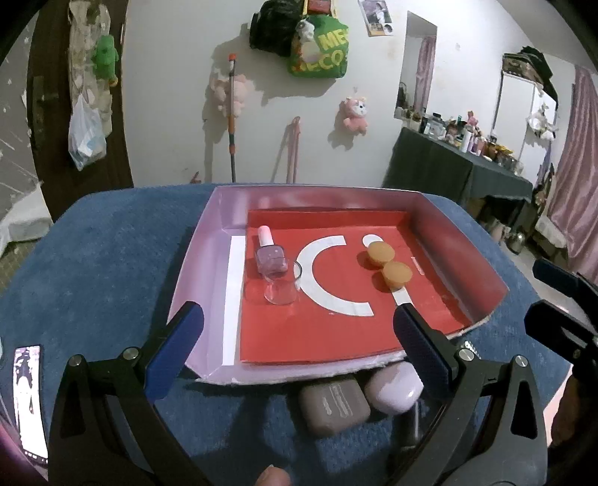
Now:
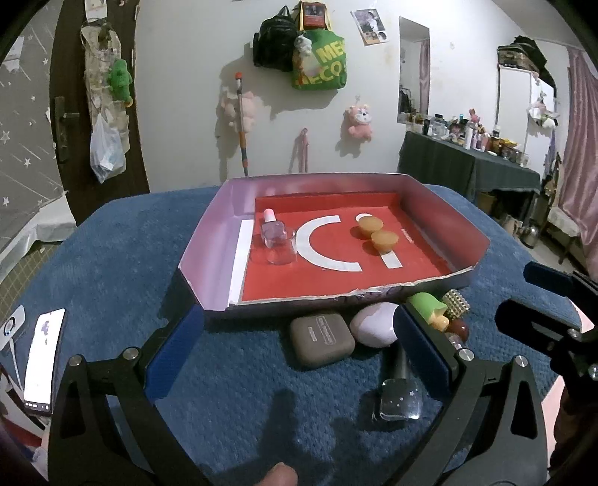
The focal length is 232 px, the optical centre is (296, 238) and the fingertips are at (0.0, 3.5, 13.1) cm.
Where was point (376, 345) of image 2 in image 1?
[392, 413]
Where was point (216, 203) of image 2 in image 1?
[204, 217]
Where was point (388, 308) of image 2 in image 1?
[406, 371]
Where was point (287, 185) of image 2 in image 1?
[285, 195]
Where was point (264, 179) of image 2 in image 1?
[258, 187]
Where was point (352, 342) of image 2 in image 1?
[368, 411]
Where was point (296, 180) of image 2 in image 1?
[296, 190]
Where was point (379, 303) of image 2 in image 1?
[397, 364]
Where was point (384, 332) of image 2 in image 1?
[401, 401]
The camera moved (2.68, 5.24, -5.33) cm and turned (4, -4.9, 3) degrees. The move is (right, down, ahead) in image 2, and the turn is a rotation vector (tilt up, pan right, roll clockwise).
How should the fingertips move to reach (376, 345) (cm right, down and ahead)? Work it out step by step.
Match in image 1: (392, 413)
Lens distortion: too large to triangulate
Depth by eye ≈ 16.5 cm
Right of the camera ≈ 6.4 cm
Down from the camera ≈ 8.6 cm
Offset = (right, down, depth) - fingertips = (6.4, 8.6, 16.5) - (0.0, 3.5, 13.1) = (6.4, 5.1, 3.4) cm
Between the fingers? no
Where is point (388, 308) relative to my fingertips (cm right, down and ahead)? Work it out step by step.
Match in image 1: (406, 371)
Lens distortion: too large to triangulate
Depth by eye ≈ 18.7 cm
Right of the camera ≈ 8.2 cm
Down from the camera ≈ 6.2 cm
Offset = (right, down, depth) - fingertips = (8.2, 6.2, 18.7) - (0.0, 3.5, 13.1) = (8.2, 2.7, 5.6) cm
Between the fingers? no
